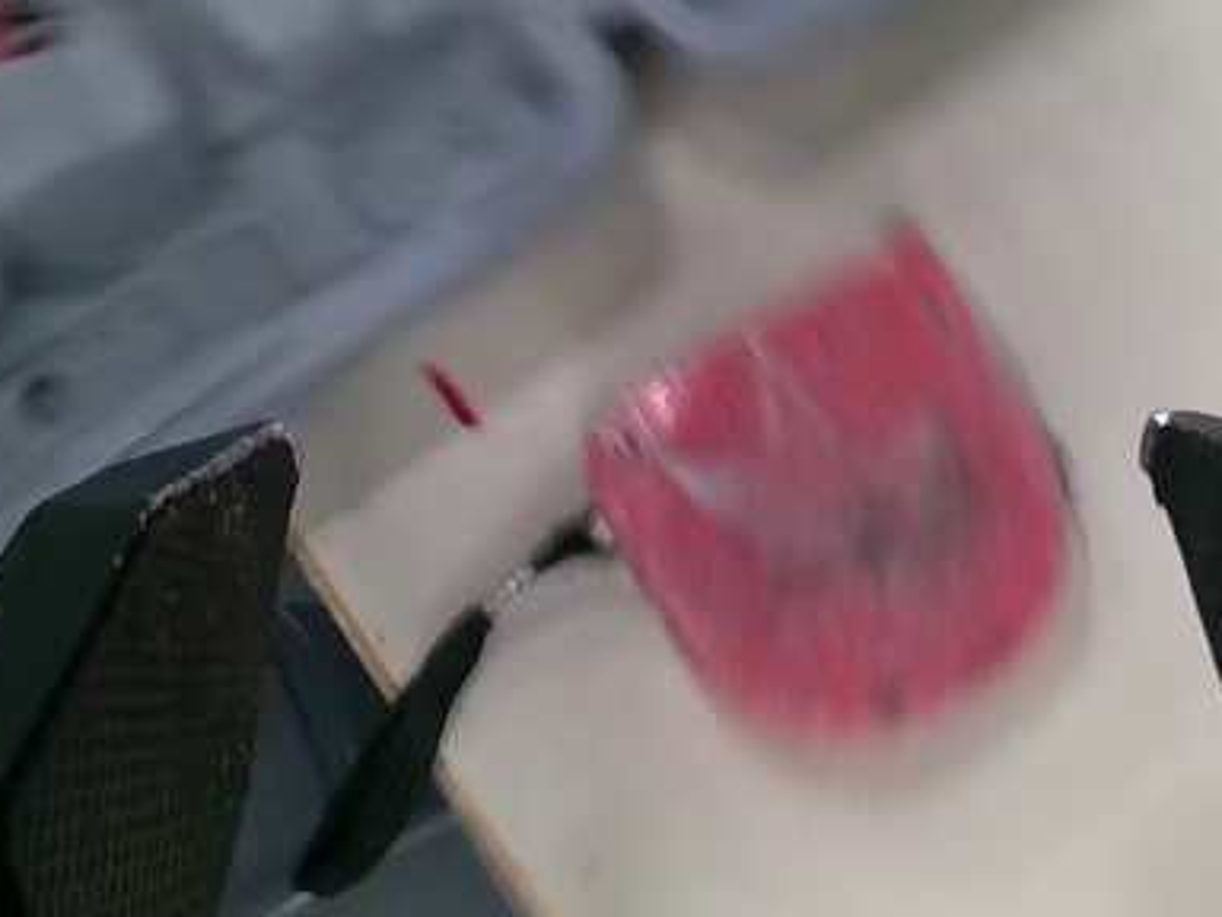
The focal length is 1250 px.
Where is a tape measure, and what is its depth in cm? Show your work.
Position in the image: (838, 517)
Edge pixels: (735, 330), (959, 697)
Size in the image = sqrt((959 - 735)**2 + (697 - 330)**2) = 430 px
True size ~ 5.6 cm
Distance from the camera = focal length * true size / size in the image = 1250 * 5.6 / 430 = 16.3 cm
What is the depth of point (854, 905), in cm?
16.0
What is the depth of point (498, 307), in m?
0.179
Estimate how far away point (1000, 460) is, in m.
0.166
